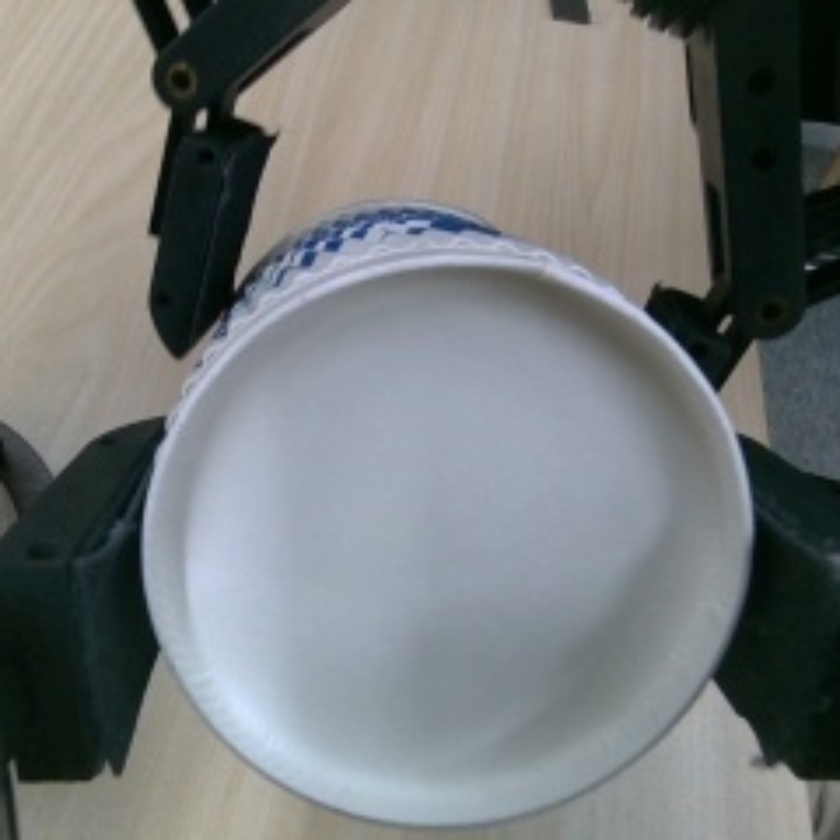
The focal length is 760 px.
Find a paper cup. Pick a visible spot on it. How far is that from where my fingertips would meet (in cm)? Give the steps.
Where the fingertips would meet: at (408, 470), depth ≈ 11.4 cm
Paper cup: at (449, 523), depth ≈ 7.9 cm
Forward = object depth − fingertip depth = 7.9 − 11.4 = -3.5 cm
Right of the fingertips ≈ 0.1 cm
Down from the fingertips ≈ 0.3 cm
Total distance = √(forward² + right² + down²) = √((-3.5)² + 0.1² + 0.3²) = 3.5 cm
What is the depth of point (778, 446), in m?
1.090
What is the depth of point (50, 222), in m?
0.273
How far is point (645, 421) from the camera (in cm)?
7.5
